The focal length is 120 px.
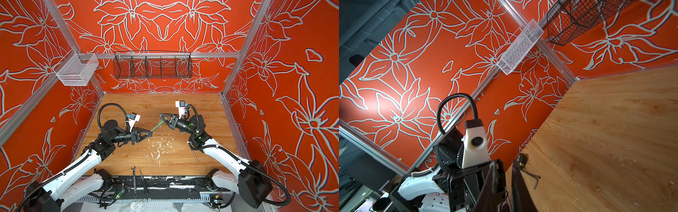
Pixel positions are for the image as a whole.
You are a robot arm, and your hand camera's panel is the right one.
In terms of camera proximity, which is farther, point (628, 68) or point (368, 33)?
point (368, 33)

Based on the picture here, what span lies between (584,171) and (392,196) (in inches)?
23.41

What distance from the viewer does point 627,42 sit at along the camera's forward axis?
44.3 centimetres

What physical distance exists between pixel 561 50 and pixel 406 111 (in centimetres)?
93.4

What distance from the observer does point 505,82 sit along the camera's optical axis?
0.734m

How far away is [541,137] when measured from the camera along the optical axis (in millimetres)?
656

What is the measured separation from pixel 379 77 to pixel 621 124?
3.469 feet

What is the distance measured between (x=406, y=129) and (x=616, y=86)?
1.026 m

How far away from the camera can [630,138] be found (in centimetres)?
33.4

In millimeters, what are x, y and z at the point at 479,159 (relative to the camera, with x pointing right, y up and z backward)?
(-44, -95, -213)

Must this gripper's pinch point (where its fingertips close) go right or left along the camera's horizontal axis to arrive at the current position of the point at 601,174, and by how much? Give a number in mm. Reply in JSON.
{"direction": "right", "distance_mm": 273}

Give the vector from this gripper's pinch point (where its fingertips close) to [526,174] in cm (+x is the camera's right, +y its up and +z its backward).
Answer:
(10.6, -26.6, -46.0)

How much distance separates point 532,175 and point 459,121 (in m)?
0.464

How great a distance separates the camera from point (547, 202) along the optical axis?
0.398 m

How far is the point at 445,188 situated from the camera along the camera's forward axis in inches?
11.65

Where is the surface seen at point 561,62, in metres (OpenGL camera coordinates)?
(0.369, 0.244, -0.767)

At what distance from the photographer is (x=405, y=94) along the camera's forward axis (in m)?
0.635

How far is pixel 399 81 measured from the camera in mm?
627

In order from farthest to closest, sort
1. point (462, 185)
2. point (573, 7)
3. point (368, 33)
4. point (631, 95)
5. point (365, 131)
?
1. point (368, 33)
2. point (365, 131)
3. point (573, 7)
4. point (631, 95)
5. point (462, 185)

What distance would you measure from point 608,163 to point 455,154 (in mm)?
414

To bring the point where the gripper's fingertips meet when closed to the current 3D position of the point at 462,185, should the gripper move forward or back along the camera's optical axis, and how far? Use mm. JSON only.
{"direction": "forward", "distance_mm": 103}

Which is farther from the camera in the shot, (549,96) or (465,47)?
(549,96)

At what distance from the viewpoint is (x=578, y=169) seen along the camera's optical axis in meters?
0.390

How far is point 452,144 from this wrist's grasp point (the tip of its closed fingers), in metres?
0.211

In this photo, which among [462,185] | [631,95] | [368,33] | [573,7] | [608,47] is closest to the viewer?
[462,185]

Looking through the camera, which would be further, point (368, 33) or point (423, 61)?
point (368, 33)

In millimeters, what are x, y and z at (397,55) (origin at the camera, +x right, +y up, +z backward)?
(-561, 229, -620)
